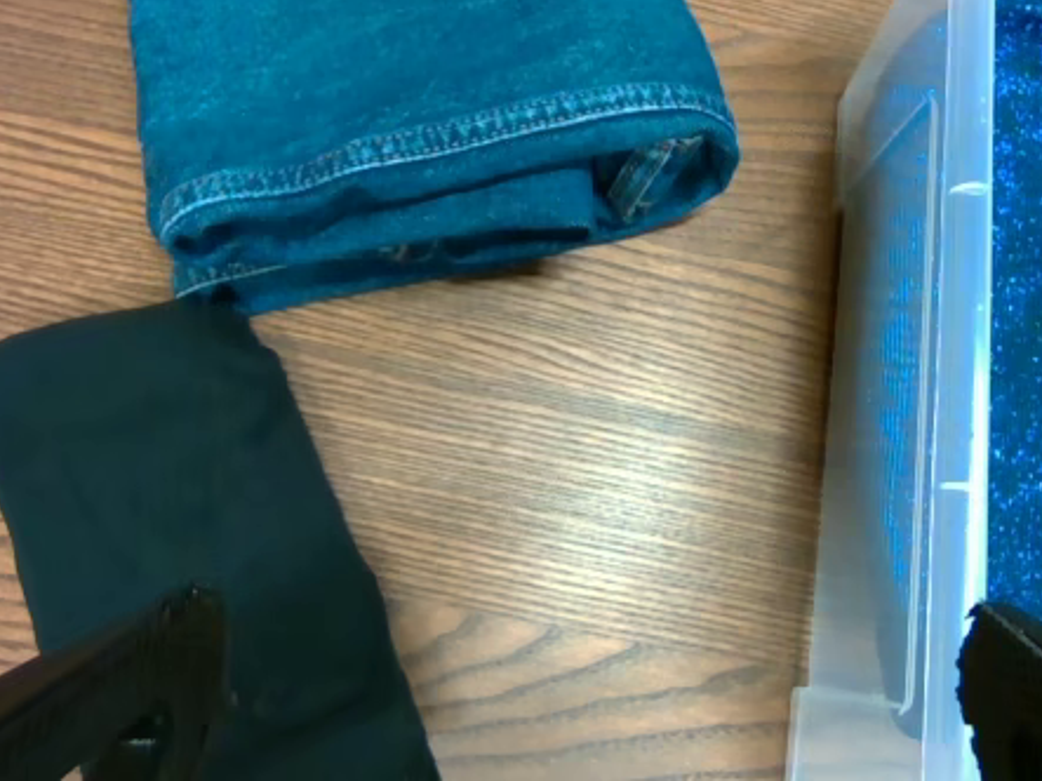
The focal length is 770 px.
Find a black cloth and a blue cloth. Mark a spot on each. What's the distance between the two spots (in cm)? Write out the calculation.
Black cloth: at (151, 462), depth ≈ 25.4 cm
Blue cloth: at (433, 111), depth ≈ 25.9 cm
Gap in the image plane ≈ 15.1 cm
Depth gap = 25.9 - 25.4 = 0.5 cm
Distance = sqrt(gap in the image plane^2 + depth gap^2) = sqrt(15.1^2 + 0.5^2) = 15.1 cm
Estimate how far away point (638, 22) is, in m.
0.274
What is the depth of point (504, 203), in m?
0.267
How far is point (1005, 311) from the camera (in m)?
0.265
